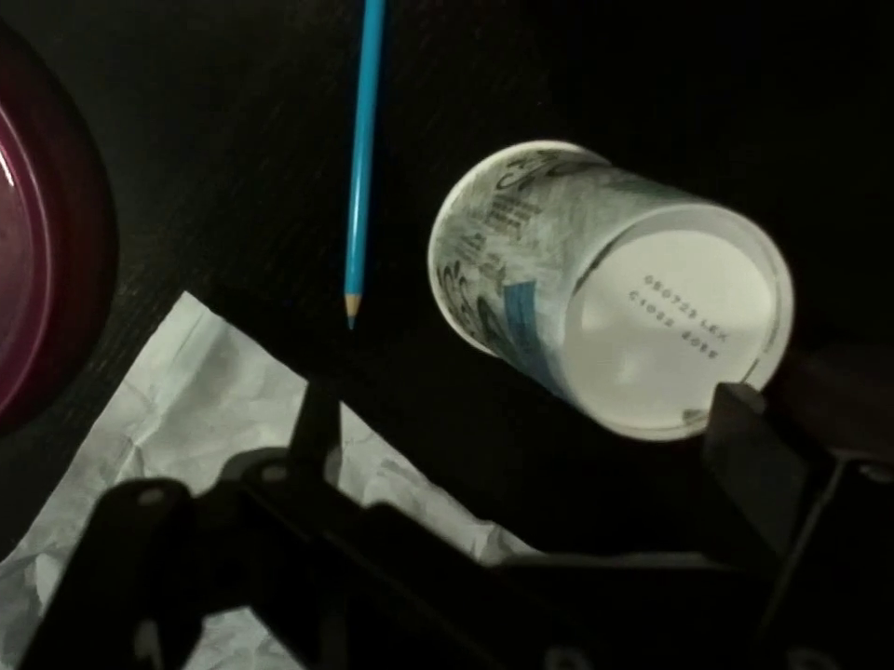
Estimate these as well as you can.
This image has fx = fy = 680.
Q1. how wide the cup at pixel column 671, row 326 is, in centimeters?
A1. The cup at pixel column 671, row 326 is roughly 6.0 centimeters across.

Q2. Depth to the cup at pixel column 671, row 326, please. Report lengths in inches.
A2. The cup at pixel column 671, row 326 has a depth from the camera of 6.6 inches.

